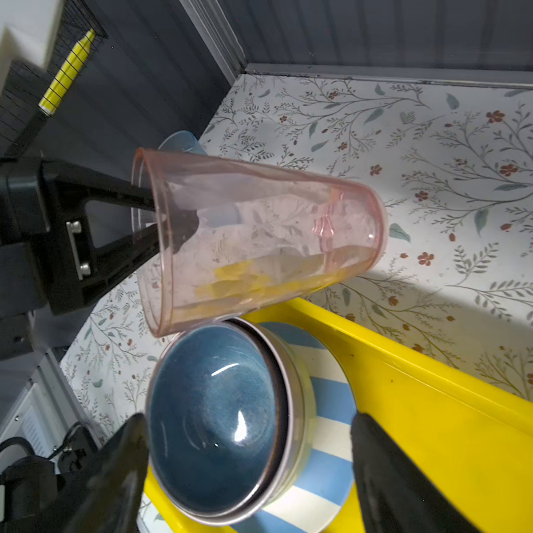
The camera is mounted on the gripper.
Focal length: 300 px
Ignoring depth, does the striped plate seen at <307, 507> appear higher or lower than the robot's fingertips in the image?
lower
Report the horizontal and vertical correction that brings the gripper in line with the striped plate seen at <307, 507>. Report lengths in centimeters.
right: 5.5, down: 23.5
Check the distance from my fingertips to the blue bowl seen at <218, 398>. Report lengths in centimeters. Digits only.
23.8
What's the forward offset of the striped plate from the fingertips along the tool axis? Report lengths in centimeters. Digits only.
9.1
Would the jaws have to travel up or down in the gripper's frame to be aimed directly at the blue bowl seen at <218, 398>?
down
